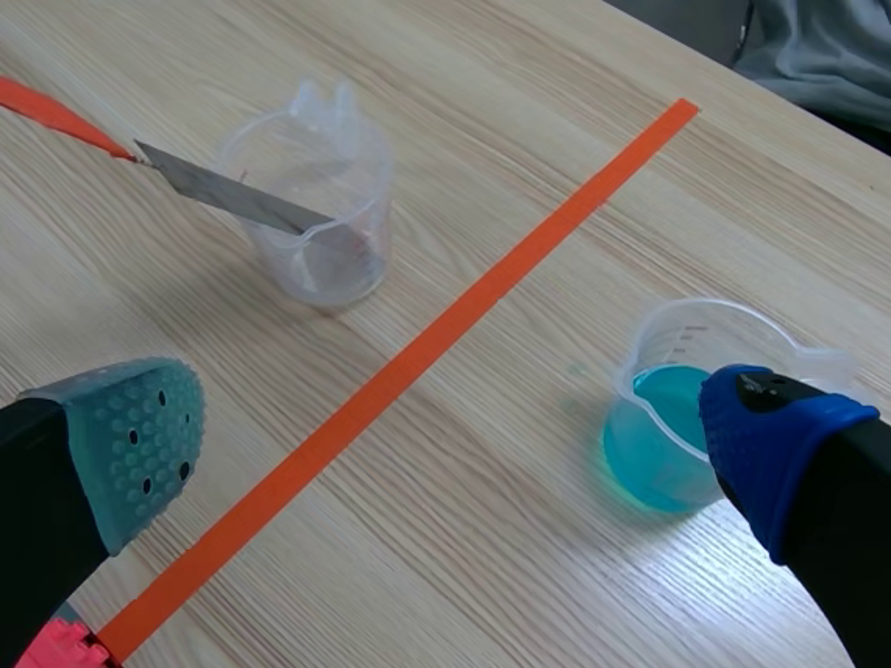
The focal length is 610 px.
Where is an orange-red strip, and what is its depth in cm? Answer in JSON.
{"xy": [269, 498], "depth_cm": 32.8}
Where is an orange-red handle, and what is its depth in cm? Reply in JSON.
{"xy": [70, 125], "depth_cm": 23.7}
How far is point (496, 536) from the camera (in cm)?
32.8
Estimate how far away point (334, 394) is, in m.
0.358
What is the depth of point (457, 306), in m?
0.393
